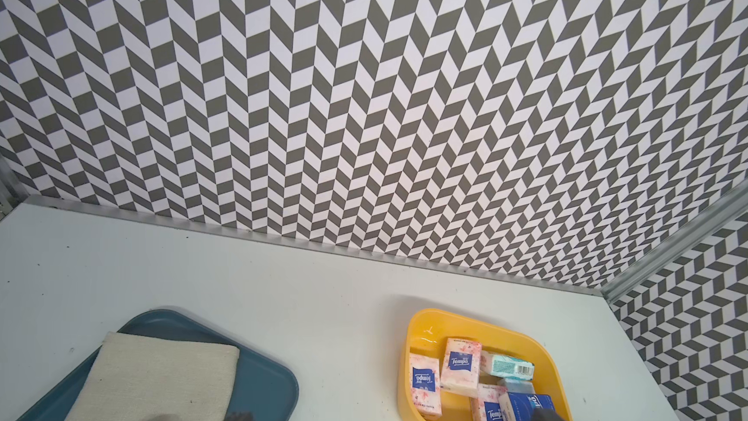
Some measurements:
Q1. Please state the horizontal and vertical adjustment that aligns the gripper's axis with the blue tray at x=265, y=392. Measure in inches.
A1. left 5.3, down 9.1

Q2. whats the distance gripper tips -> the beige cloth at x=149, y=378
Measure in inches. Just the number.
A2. 13.9

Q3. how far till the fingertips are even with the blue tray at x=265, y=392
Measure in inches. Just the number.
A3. 7.3

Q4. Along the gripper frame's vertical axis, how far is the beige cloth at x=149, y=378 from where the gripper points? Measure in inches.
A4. down 7.2

